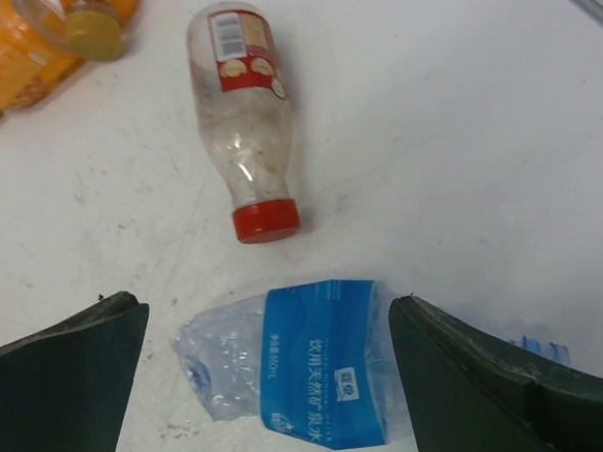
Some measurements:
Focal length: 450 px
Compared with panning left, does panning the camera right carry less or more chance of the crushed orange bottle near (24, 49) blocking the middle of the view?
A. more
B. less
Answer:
B
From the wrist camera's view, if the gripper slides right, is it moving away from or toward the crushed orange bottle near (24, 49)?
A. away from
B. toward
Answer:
A
